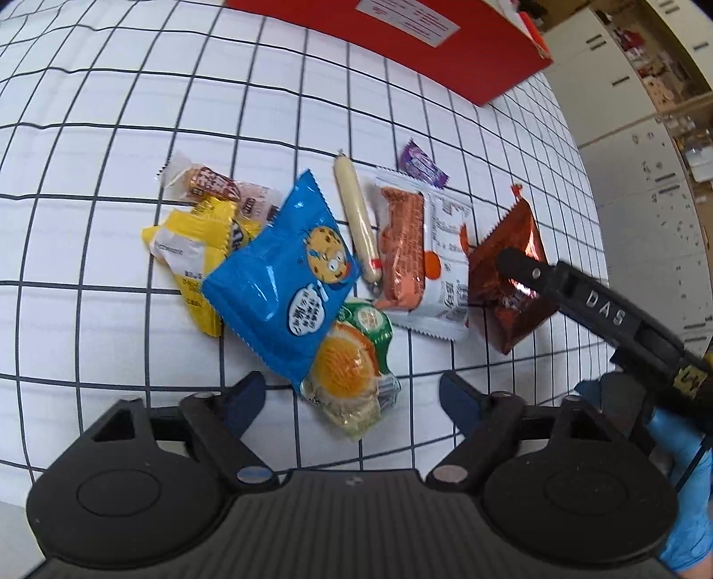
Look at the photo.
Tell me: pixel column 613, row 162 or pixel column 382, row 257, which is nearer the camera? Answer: Pixel column 382, row 257.
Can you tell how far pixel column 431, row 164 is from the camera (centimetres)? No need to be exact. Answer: 23 cm.
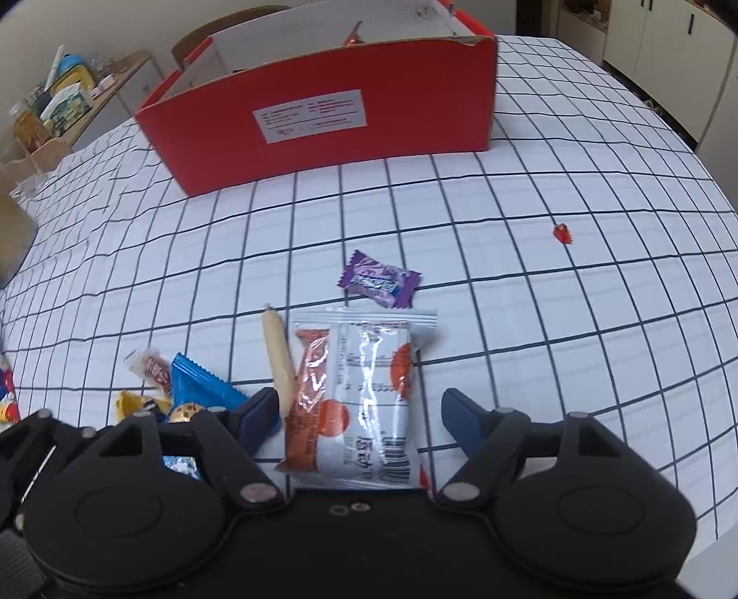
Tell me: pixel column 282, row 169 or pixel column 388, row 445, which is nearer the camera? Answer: Pixel column 388, row 445.
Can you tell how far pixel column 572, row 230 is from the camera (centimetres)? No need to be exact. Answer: 20 cm.
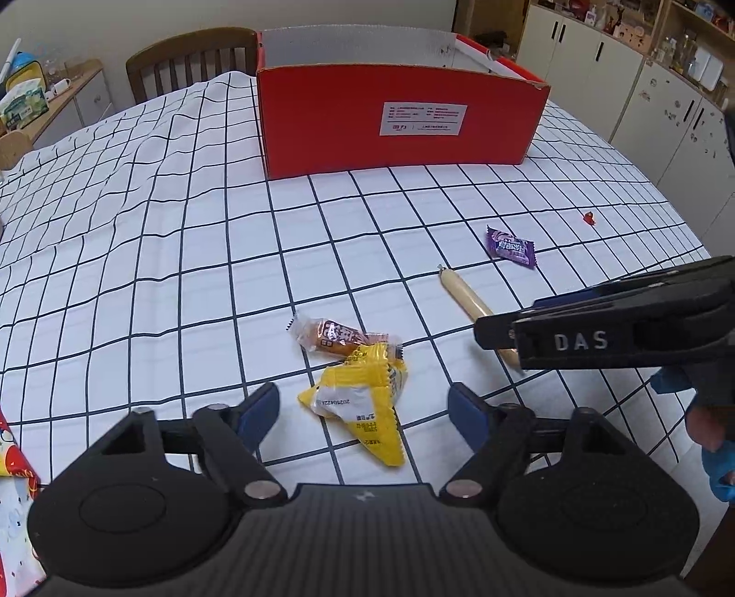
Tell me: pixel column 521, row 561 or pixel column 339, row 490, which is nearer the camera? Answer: Pixel column 521, row 561.
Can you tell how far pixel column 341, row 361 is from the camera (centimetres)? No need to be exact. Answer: 19 cm.
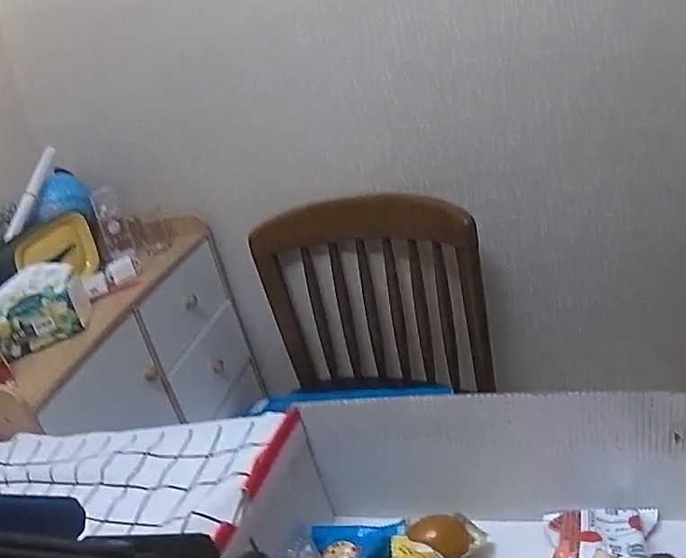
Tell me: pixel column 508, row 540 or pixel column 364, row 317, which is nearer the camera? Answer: Pixel column 508, row 540.
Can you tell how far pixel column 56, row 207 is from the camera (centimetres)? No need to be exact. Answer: 117 cm.
